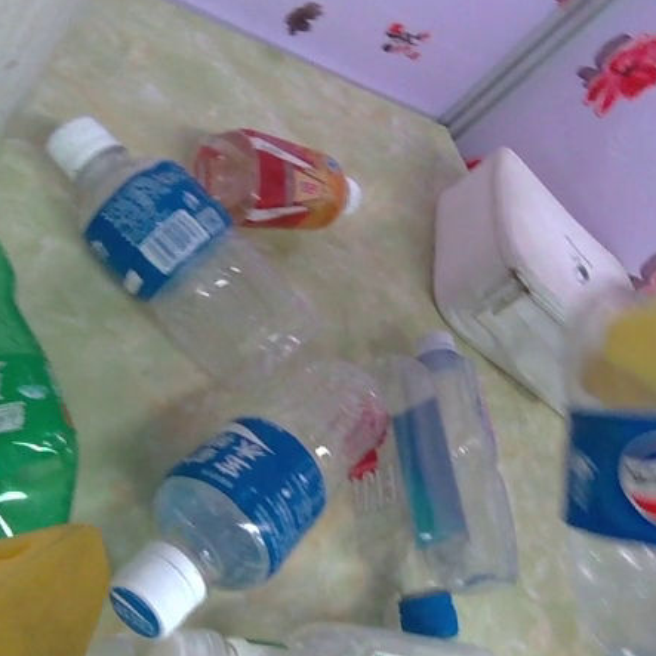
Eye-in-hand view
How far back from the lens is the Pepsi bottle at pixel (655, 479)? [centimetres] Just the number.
17.9
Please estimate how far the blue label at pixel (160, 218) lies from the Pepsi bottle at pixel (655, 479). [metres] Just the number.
0.238
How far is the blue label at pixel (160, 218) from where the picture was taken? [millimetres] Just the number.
278
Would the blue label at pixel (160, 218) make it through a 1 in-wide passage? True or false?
False.
